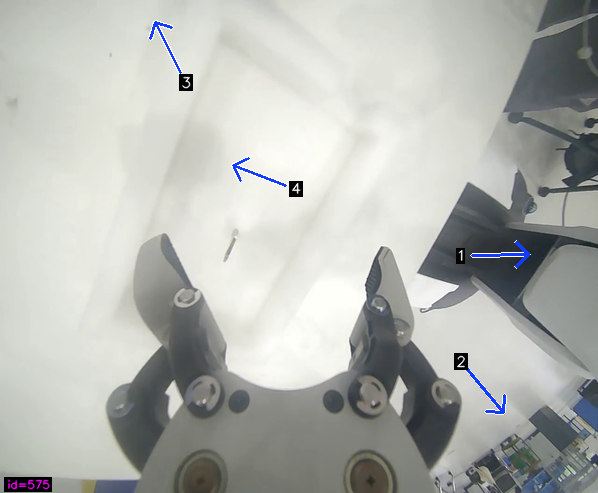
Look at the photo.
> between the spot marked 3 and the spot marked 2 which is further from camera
spot marked 2
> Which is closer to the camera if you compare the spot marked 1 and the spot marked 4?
spot marked 4
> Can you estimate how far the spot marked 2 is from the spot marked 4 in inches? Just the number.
158.5
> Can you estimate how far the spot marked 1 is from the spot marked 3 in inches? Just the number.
38.1
